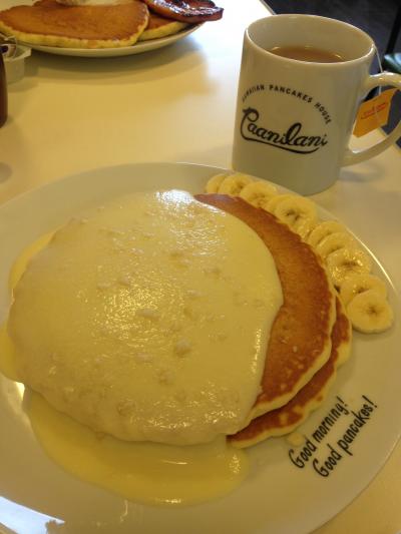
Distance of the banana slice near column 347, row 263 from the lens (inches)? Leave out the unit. 19.2
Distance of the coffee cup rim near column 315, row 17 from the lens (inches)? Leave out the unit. 21.3
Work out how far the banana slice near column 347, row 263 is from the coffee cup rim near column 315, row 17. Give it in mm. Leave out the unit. 184
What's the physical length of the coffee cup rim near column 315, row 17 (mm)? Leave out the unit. 89
